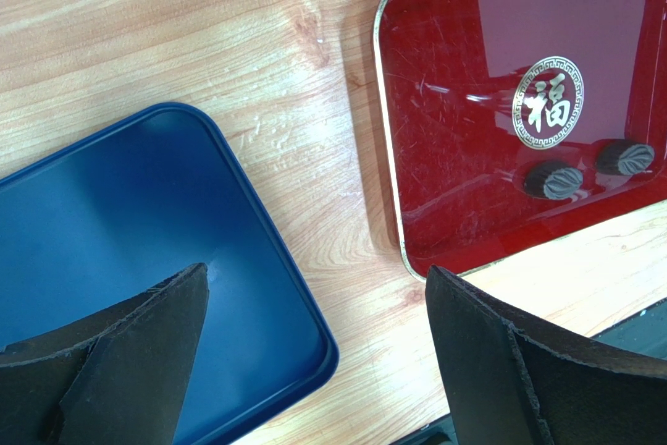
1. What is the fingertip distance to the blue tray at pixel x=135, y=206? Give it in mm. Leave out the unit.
104
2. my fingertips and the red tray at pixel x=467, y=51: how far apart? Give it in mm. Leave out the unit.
160
